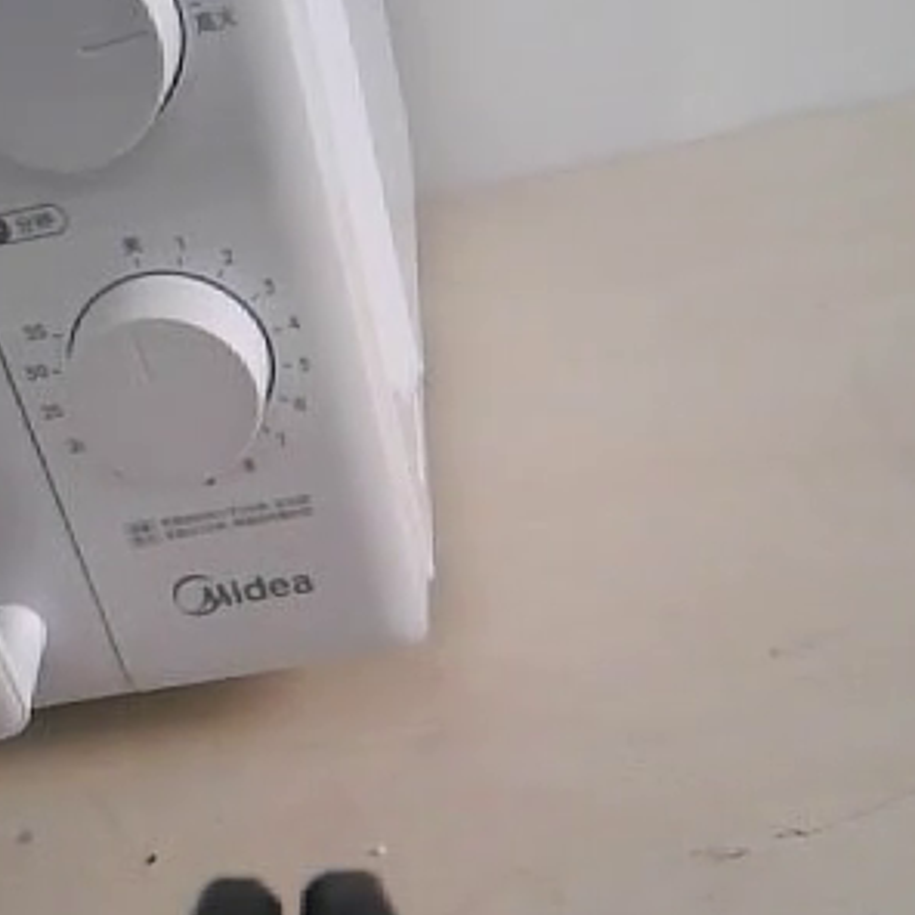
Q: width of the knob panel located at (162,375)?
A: 4.4 cm
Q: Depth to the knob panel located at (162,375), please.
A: 32.9 cm
